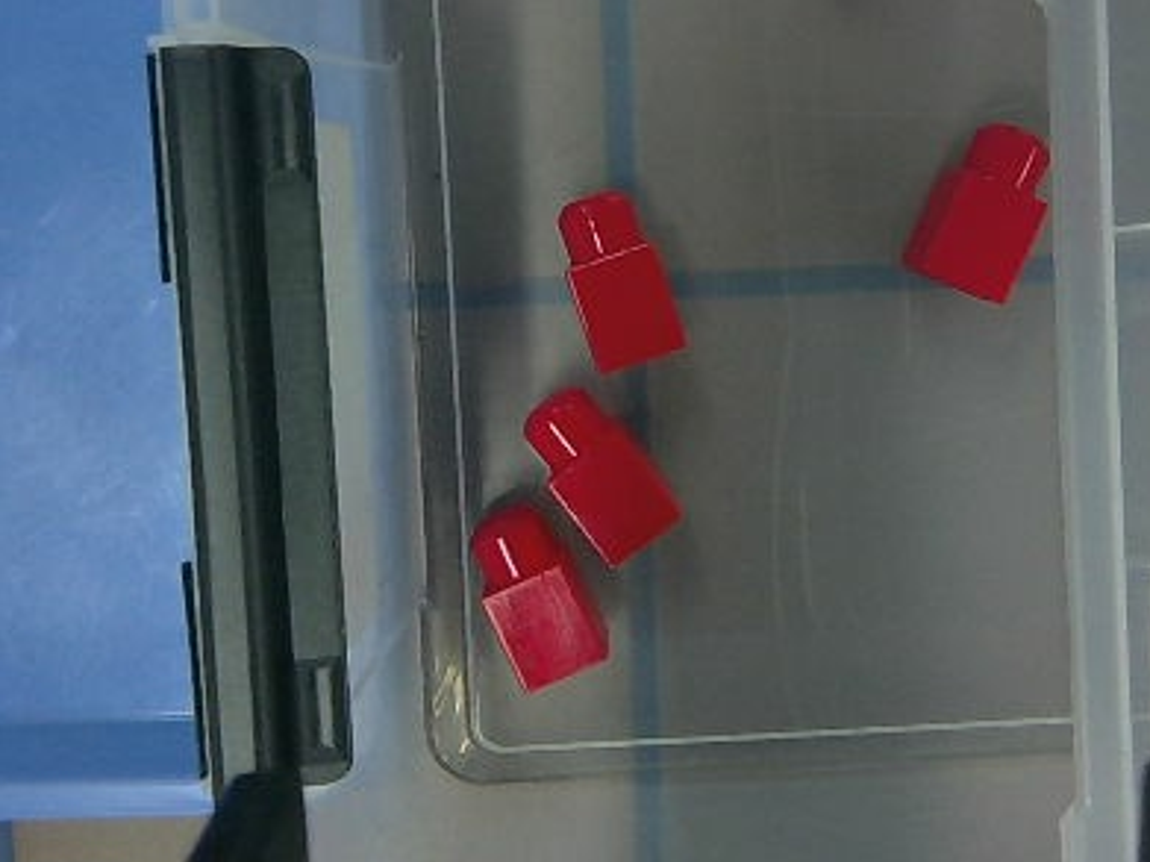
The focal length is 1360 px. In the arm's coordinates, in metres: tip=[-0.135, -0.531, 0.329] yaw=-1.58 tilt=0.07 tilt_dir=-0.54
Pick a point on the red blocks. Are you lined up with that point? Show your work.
Red blocks: at (601, 472)
Where the gripper would land: (621, 424)
Offset right in the picture: about -0.008 m
Offset up in the picture: about -0.014 m
Picture right, in the arm's axes = (cos(yaw), sin(yaw)) = (cos(-1.58), sin(-1.58)) = (-0.009, -1.000)
Picture up, in the arm's axes = (-sin(yaw), cos(yaw)) = (1.000, -0.009)
Move = offset right * picture right + offset up * picture up = -0.008 * (-0.009, -1.000) + (-0.014) * (1.000, -0.009) = (-0.014, 0.008) m
New position = tip + move = (-0.135, -0.531) + (-0.014, 0.008) = (-0.149, -0.523) m
Distance to move = sqrt((-0.014)^2 + 0.008^2) = 0.016 m
Lined up (within 0.02 m)? 0.016 < 0.02, so yes
